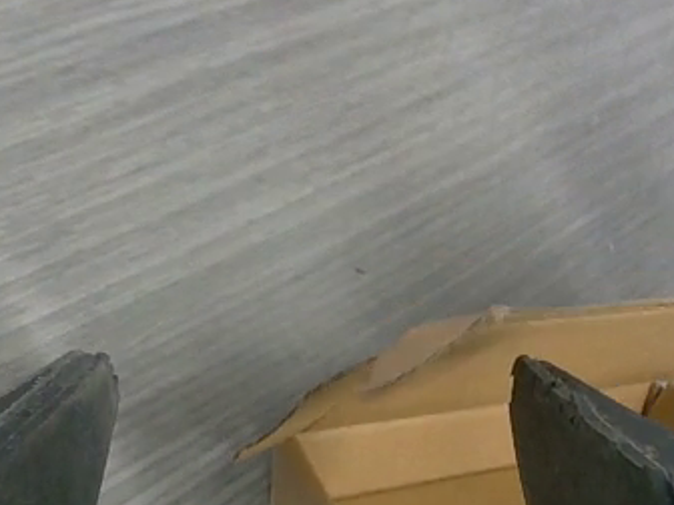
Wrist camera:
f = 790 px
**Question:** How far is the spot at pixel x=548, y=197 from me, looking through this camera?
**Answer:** 0.278 meters.

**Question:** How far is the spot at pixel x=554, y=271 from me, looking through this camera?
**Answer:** 0.272 meters.

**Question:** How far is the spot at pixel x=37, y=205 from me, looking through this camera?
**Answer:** 0.205 meters.

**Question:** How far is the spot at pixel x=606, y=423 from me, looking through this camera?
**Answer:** 0.105 meters.

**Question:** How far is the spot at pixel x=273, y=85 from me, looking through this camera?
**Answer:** 0.242 meters.

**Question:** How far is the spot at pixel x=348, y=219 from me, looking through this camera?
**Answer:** 0.243 meters.

